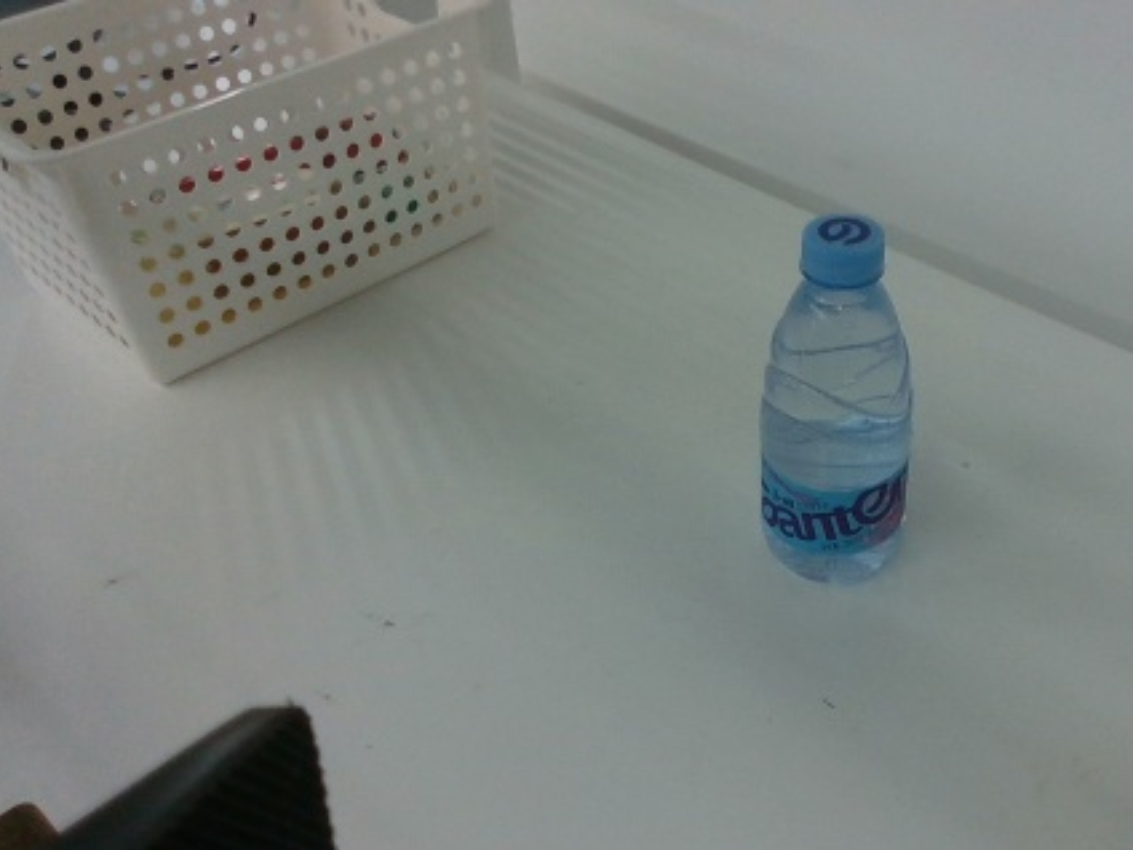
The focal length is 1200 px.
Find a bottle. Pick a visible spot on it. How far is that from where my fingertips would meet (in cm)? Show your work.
Where the fingertips would meet: at (810, 813), depth ≈ 11.9 cm
Bottle: at (840, 391), depth ≈ 47.8 cm
Ahead = object depth - fingertip depth = 47.8 - 11.9 = 35.9 cm
Right of the fingertips ≈ 3.4 cm
Down from the fingertips ≈ -7.0 cm
Distance = √(ahead² + right² + down²) = √(35.9² + 3.4² + (-7.0)²) = 36.7 cm
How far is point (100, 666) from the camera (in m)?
0.517
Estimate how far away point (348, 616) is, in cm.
53.4
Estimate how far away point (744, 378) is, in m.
0.654
